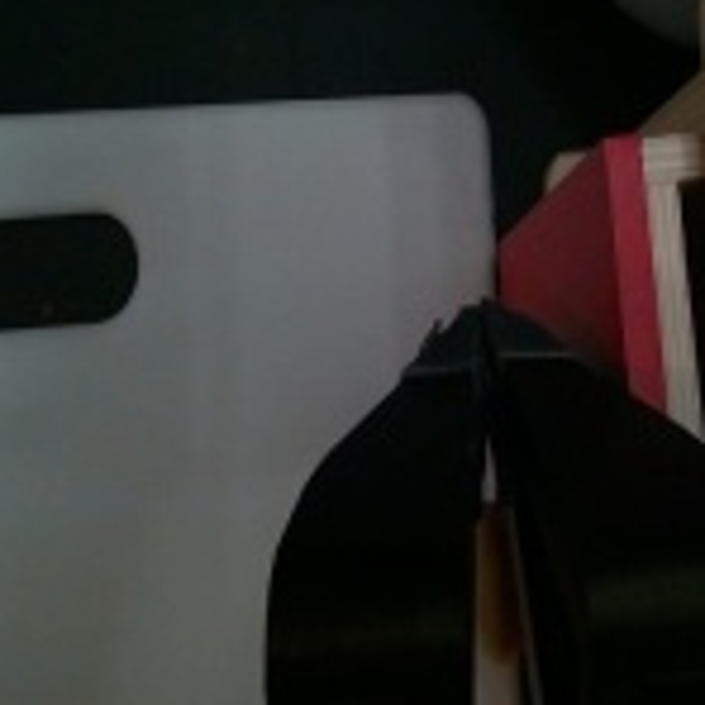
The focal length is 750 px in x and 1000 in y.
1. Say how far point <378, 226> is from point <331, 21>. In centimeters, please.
About 4.6 cm, straight-line.
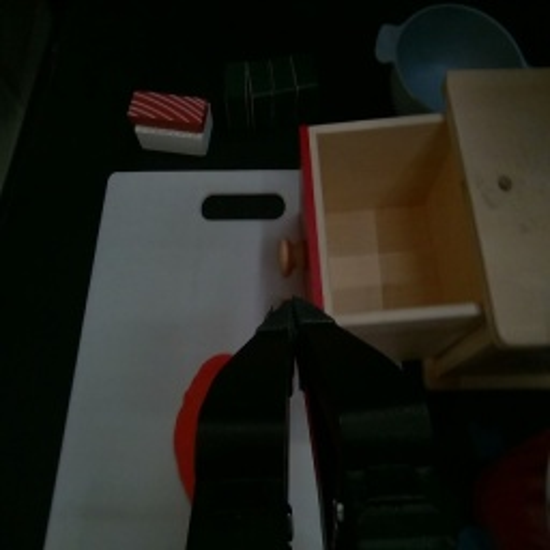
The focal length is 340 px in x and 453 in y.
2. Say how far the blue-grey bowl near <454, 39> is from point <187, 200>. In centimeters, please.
About 31.2 cm, straight-line.
